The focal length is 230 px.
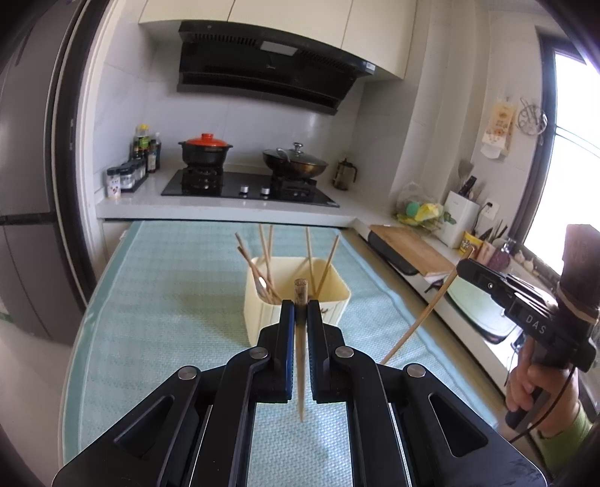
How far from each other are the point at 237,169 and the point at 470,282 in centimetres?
126.2

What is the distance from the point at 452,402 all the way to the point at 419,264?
69.6cm

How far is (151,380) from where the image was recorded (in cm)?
26.7

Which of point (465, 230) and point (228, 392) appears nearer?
point (228, 392)

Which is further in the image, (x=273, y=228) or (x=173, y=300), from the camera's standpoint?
(x=273, y=228)

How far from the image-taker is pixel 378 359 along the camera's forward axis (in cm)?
41.0

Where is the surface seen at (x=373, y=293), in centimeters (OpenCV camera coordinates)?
(20.6, 12.5, 60.5)

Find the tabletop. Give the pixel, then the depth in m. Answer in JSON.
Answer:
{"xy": [158, 300], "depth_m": 0.415}

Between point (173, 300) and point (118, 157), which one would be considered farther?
point (118, 157)

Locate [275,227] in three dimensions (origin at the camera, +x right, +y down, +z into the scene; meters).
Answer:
(-0.079, -0.071, 0.819)

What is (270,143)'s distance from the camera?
122.6cm

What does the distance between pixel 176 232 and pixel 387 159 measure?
1.010m

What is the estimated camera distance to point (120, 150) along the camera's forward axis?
2.364 feet

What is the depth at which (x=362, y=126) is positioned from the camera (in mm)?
1226

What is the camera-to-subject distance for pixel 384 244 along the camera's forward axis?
0.776 m

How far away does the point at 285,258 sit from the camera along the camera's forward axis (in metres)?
0.437

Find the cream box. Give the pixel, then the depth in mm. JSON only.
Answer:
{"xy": [263, 311], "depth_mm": 328}

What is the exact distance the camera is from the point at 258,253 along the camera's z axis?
26.09 inches

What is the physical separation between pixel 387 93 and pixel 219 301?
4.165 feet
